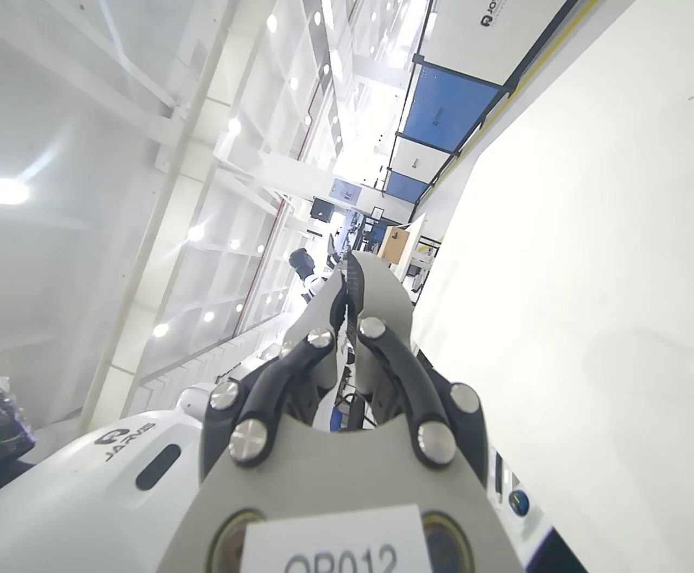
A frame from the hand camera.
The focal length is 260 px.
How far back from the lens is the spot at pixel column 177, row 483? 30.4 cm
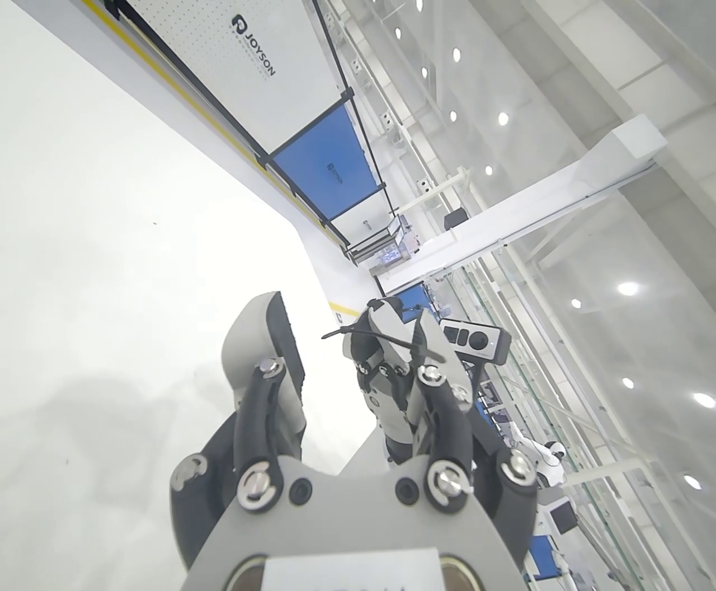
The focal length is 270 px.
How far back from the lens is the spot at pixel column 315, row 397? 43.9 cm
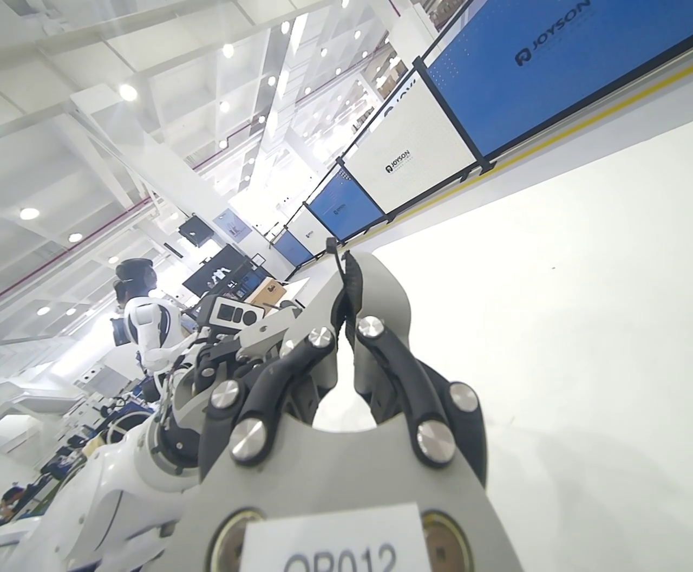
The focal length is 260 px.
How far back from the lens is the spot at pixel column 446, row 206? 234.9 cm
